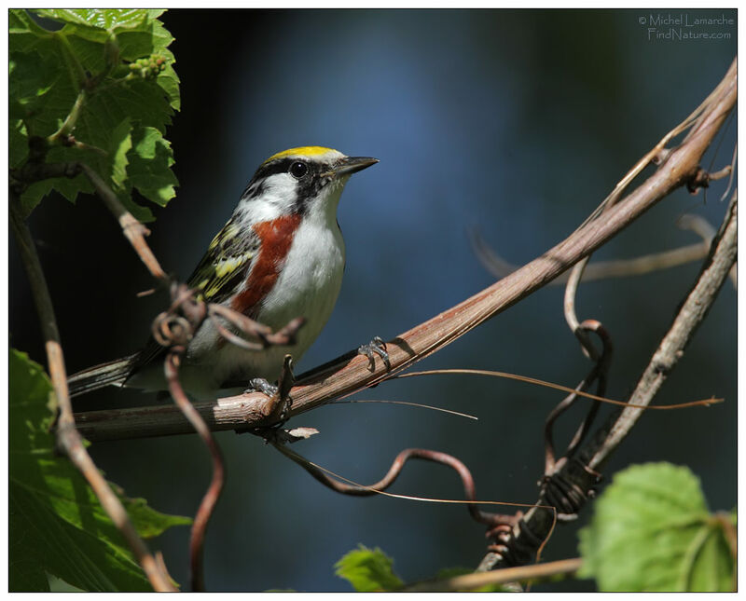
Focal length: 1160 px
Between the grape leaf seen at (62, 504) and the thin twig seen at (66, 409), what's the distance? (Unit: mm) 42 millimeters
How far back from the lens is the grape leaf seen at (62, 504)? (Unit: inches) 14.8 inches
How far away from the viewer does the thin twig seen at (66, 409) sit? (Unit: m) 0.352 meters
